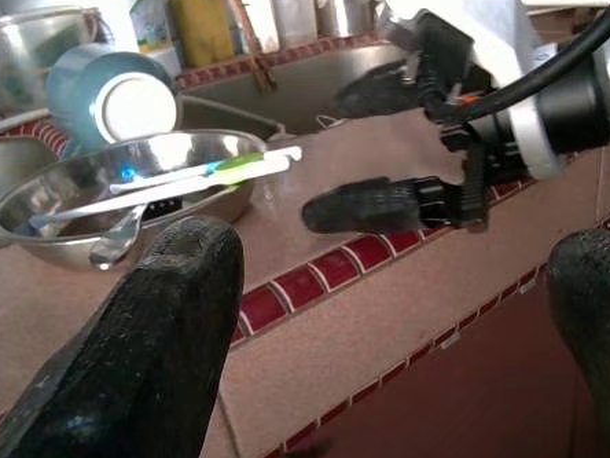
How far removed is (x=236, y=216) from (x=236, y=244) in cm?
19.6

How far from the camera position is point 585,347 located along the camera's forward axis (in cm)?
8.7

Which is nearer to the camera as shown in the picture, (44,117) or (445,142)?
(445,142)

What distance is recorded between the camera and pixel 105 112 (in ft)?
1.239

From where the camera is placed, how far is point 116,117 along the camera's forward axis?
1.251ft

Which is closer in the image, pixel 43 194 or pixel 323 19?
pixel 43 194

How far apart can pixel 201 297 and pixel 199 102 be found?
616mm

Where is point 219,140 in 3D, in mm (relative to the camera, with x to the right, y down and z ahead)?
(-52, -55, 347)

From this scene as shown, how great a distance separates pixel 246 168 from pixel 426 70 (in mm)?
113

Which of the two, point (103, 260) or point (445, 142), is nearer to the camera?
point (445, 142)

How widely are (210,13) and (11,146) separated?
0.298 meters

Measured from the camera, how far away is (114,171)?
1.134 ft

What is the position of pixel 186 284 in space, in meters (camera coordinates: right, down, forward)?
(-0.016, 0.008, 0.079)

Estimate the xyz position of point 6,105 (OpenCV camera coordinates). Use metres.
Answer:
(-0.301, -0.126, 0.581)

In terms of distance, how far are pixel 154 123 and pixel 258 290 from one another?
0.203 metres

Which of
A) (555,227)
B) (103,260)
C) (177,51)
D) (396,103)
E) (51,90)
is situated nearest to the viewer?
(396,103)

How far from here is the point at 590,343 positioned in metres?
0.085

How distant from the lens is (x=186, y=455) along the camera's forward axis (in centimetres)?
7.9

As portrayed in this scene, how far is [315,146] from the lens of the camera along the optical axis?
1.268ft

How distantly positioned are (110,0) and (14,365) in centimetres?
48.6

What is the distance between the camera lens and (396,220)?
0.788 feet

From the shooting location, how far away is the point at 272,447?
25.7 cm

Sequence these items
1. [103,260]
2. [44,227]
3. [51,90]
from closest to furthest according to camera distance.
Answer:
[103,260] → [44,227] → [51,90]
